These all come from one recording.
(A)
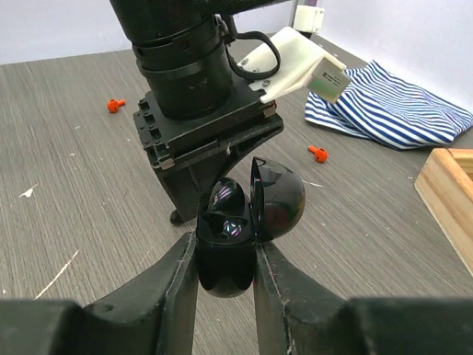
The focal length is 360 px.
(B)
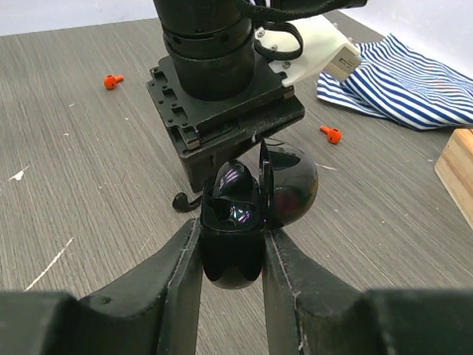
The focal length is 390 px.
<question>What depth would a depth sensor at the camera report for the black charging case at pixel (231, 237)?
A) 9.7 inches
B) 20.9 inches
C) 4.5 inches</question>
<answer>C</answer>
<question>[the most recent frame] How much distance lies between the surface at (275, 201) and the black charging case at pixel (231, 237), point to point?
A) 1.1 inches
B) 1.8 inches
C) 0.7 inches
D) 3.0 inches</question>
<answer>C</answer>
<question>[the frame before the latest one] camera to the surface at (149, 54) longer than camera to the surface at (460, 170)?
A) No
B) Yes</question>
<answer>A</answer>
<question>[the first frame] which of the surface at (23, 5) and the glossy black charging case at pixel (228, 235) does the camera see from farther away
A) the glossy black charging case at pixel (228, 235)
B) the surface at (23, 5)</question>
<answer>B</answer>
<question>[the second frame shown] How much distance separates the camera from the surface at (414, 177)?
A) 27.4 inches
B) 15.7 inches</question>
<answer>B</answer>
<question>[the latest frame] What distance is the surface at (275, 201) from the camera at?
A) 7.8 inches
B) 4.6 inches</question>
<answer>B</answer>
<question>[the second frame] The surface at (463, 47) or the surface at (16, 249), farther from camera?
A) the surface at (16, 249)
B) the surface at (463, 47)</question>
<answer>B</answer>
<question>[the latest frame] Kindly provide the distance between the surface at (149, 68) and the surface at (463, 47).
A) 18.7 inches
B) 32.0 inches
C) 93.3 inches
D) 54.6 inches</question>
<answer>A</answer>
